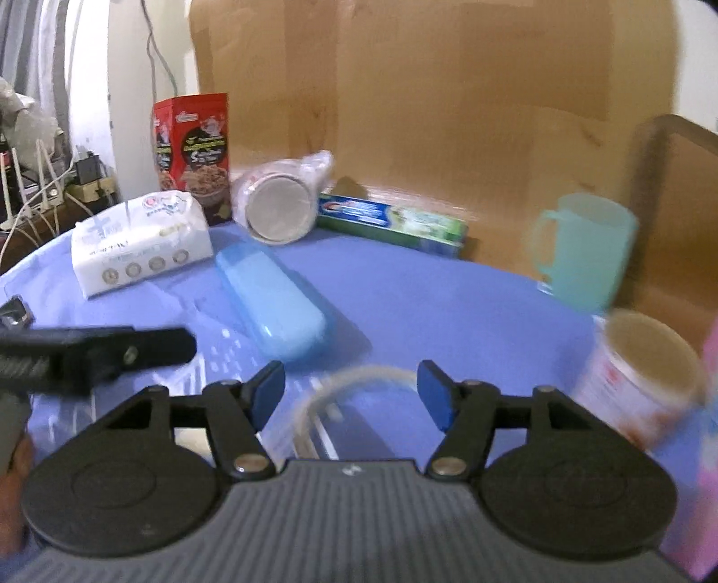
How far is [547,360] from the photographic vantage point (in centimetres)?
20.5

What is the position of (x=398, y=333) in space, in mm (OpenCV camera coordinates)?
(35, 36, 237)

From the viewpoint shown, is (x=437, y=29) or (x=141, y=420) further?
(x=437, y=29)

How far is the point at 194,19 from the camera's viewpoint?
43.0 cm

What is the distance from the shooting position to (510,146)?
32.7 centimetres

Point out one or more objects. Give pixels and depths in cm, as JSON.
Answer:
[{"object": "blue case", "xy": [270, 301], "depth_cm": 21.3}, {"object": "tissue pack", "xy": [142, 241], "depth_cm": 27.9}]

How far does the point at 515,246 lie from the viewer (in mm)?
355

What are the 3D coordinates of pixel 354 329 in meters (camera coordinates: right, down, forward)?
(0.003, 0.033, 0.240)

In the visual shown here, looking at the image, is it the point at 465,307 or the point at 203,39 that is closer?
the point at 465,307

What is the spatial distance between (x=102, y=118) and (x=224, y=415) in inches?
30.23

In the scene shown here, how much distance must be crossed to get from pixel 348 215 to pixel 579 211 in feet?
0.85

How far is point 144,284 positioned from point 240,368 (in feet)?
0.54

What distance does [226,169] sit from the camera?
420mm

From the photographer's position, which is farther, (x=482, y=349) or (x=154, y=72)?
(x=154, y=72)

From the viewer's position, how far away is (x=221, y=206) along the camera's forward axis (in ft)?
1.41

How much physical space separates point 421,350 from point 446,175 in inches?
10.10

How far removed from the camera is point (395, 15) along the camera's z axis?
0.31m

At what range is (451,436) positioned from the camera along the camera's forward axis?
65 millimetres
